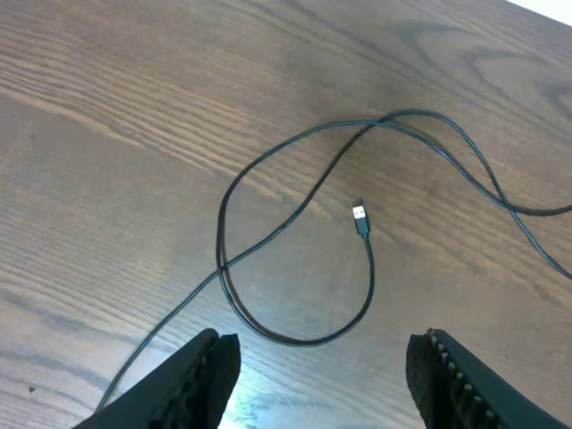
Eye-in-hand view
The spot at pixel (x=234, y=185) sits 432 millimetres from the camera.
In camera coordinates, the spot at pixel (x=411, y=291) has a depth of 411 millimetres.
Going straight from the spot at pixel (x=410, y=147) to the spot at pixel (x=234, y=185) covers 206 millimetres.
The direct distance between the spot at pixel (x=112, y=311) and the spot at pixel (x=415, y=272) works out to 321 millimetres.
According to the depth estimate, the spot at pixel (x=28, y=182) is 440 millimetres from the camera.
